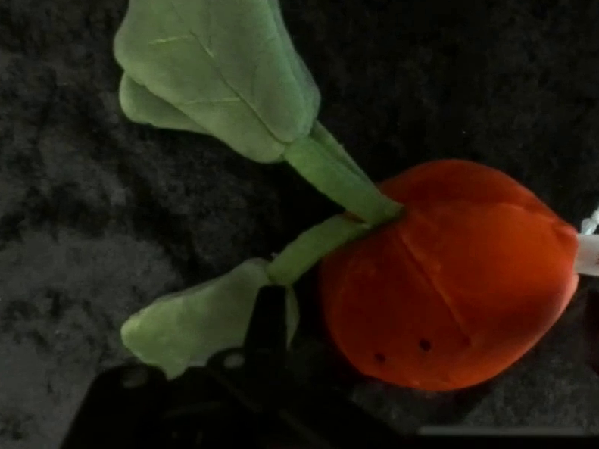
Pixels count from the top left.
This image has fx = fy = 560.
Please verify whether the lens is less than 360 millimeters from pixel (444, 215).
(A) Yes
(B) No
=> (A)
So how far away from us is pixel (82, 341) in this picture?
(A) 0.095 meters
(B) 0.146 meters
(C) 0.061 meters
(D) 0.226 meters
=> (D)
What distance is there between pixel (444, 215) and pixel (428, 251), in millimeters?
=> 13 millimeters.
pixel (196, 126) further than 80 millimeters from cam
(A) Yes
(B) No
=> (A)
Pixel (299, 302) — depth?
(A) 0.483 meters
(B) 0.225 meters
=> (B)
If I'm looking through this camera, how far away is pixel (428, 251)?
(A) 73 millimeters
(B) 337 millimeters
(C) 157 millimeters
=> (C)
